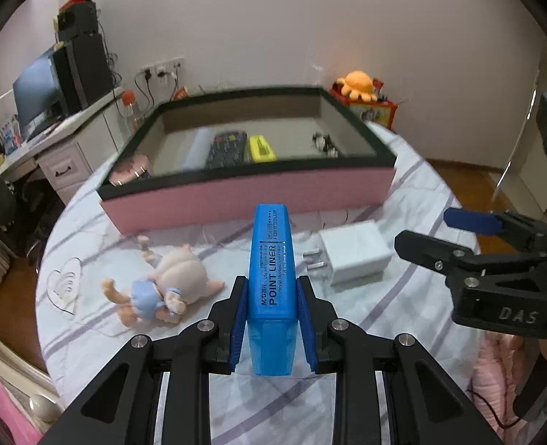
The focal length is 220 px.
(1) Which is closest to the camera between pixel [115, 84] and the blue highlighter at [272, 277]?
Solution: It looks like the blue highlighter at [272, 277] is nearer.
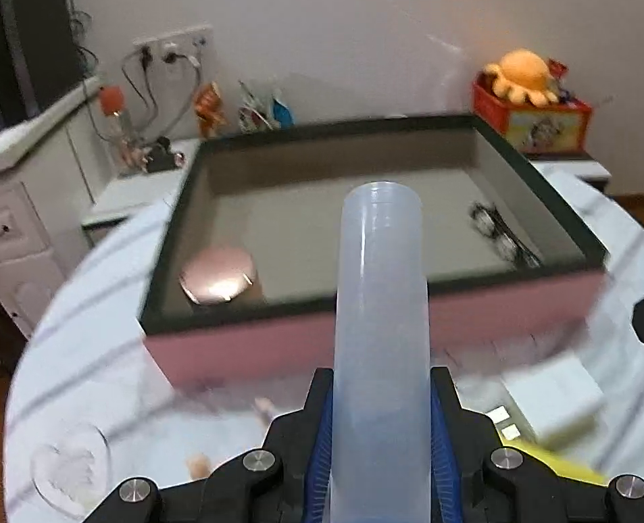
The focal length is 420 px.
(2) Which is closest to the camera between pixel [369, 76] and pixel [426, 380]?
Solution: It looks like pixel [426, 380] is nearer.
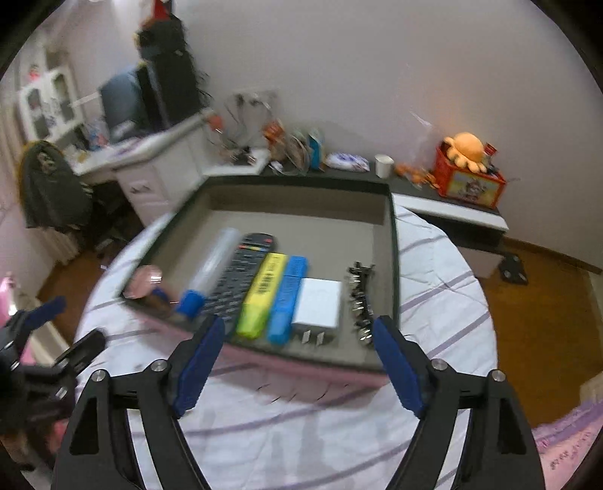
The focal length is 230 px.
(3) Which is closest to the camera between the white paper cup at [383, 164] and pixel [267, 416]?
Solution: It looks like pixel [267, 416] is nearer.
